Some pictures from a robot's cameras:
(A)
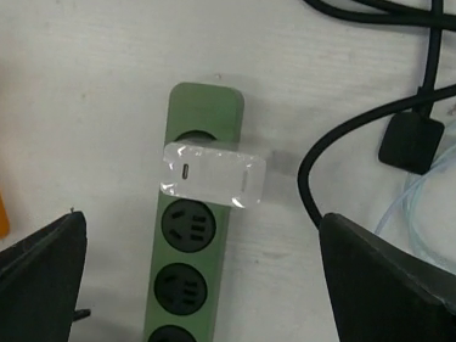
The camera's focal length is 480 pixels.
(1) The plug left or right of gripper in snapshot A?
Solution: right
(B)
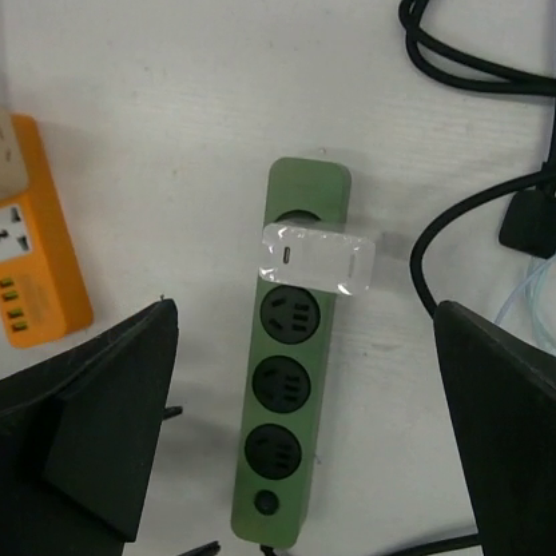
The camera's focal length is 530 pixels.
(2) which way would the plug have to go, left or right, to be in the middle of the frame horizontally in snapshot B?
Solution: left
